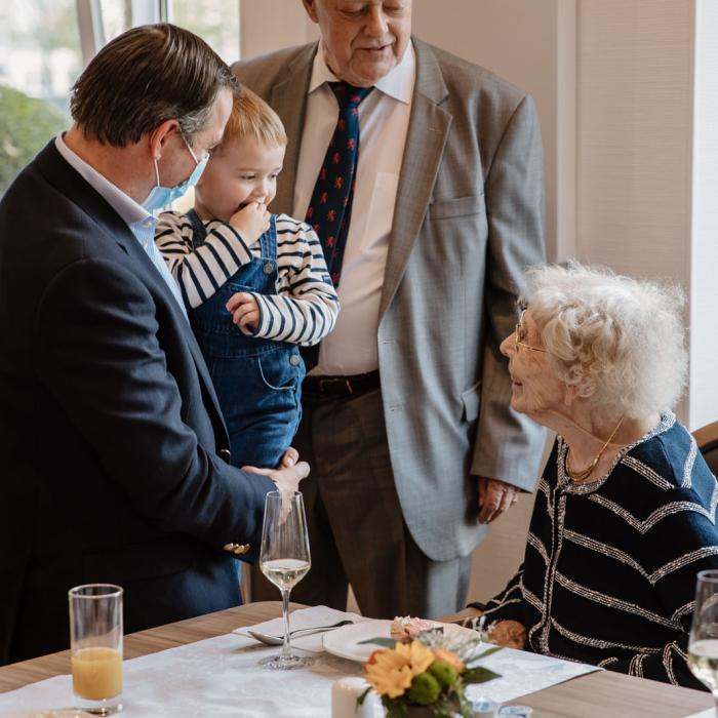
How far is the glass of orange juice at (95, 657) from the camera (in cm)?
247.7
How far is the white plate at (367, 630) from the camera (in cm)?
269.3
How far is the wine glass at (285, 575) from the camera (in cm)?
264.7
